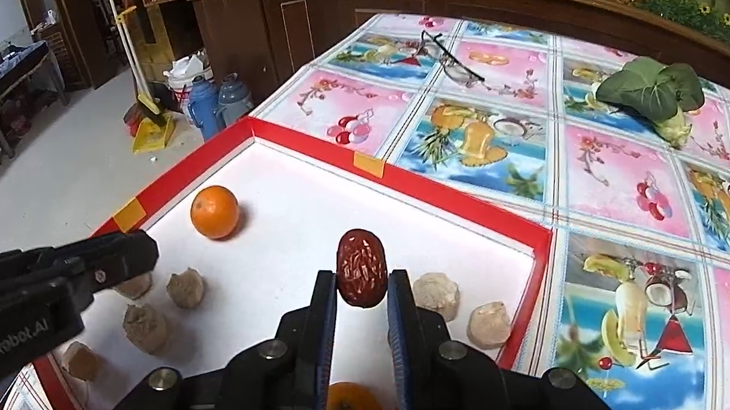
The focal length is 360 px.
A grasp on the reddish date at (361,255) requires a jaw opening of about 1.7 cm.
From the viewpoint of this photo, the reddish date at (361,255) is 11.9 cm away.
